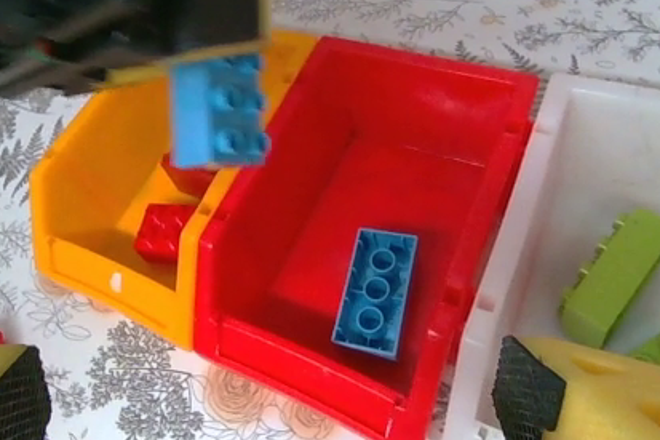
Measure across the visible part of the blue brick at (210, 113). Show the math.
Physical size: about 3.5 cm
Edge pixels: (171, 116), (265, 109)
Apparent size = sqrt((265 - 171)^2 + (116 - 109)^2) = 94 px
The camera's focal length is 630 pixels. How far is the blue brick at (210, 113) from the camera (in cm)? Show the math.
Distance = focal length * physical size / apparent size = 630 * 3.5 / 94 = 23.5 cm
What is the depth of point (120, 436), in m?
0.329
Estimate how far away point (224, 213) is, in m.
0.302
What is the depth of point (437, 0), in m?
0.461
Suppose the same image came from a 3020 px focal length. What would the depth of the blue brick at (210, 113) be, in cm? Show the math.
Distance = focal length * physical size / apparent size = 3020 * 3.5 / 94 = 112.4 cm
